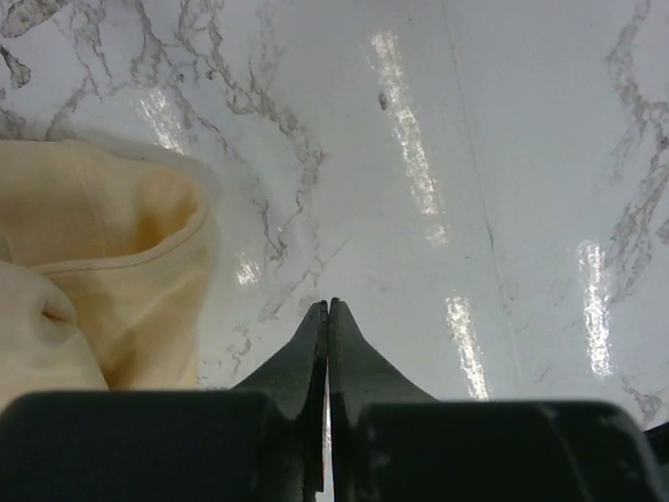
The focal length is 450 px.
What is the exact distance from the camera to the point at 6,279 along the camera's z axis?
113mm

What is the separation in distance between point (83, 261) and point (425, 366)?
0.152m

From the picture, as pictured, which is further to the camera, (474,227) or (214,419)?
(474,227)

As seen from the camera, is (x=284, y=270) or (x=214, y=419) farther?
(x=284, y=270)

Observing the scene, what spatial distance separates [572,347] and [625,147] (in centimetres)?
10.1

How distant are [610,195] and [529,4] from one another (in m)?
0.086

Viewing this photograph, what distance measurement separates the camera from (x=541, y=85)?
16.1 cm

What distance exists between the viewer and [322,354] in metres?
0.100

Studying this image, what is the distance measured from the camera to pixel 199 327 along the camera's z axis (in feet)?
0.607

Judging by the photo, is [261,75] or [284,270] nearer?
[261,75]

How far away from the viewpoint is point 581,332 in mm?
220

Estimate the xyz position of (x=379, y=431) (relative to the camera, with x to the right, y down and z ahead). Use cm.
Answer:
(0.3, 1.3, 3.3)

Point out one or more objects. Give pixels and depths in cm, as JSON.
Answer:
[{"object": "yellow t-shirt", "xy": [96, 244], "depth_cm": 14.2}]

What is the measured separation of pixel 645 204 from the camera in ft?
0.628

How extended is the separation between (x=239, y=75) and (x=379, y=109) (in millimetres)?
48

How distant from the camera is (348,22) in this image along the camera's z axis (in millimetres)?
143

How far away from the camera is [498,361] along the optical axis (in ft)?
0.723

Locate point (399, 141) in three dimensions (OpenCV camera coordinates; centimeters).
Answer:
(2.3, -3.9, 16.3)
